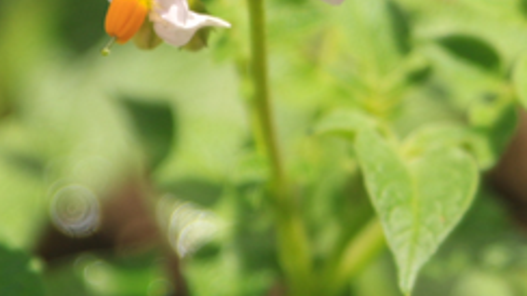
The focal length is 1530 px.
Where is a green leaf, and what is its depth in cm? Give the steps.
Position in the image: (417, 191)
Edges: (409, 294), (420, 130)
Apparent size = sqrt((420 - 409)^2 + (294 - 130)^2) = 164 px
True size ≈ 2.7 cm
Distance = focal length * true size / apparent size = 1530 * 2.7 / 164 = 25.2 cm
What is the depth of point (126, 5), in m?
0.239
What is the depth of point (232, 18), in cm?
28.5
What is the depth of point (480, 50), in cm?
28.7
